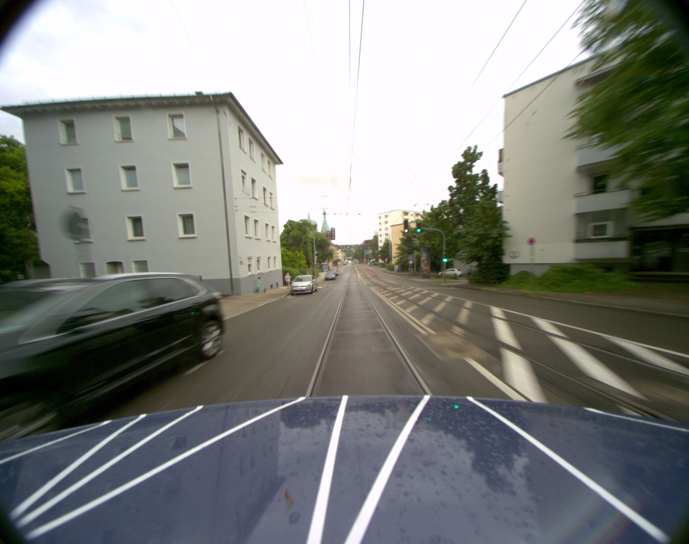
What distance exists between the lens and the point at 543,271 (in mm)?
17007

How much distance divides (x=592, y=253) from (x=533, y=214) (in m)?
4.30

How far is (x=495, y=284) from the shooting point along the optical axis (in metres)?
20.0

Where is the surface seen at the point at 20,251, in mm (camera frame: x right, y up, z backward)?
(-25321, 1762, -18829)

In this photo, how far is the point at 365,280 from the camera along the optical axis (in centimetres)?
3509

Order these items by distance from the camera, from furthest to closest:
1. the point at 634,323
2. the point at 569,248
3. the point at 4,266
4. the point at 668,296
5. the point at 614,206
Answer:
1. the point at 4,266
2. the point at 569,248
3. the point at 614,206
4. the point at 668,296
5. the point at 634,323

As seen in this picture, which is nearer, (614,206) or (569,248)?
(614,206)

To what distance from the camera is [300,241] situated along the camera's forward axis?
7727cm

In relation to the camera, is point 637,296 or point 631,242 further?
point 631,242

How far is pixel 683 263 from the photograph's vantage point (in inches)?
502

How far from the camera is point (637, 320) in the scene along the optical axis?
681 centimetres

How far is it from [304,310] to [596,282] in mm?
14950

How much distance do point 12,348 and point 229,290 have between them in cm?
1539

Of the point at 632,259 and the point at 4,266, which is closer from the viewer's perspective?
the point at 632,259

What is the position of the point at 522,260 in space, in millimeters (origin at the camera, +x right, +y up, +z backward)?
(12950, 1049, -17754)

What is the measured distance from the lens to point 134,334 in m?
3.07

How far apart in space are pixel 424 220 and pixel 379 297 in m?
28.2

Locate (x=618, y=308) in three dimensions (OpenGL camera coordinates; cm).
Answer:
(950, -117, -843)

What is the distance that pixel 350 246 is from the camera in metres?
54.1

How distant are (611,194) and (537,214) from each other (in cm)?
368

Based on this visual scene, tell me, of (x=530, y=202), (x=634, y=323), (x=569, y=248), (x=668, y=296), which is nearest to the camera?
(x=634, y=323)

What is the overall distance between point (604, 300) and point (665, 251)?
36.2 feet

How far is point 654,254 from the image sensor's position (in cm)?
1529
